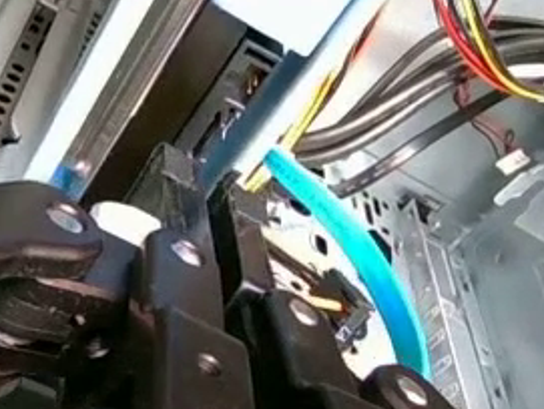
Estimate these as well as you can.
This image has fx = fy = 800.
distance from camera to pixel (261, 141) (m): 0.167
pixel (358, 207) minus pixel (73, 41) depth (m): 0.078
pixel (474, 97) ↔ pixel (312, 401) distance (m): 0.245
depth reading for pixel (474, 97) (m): 0.327
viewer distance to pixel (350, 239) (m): 0.212
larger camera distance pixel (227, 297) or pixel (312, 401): pixel (227, 297)
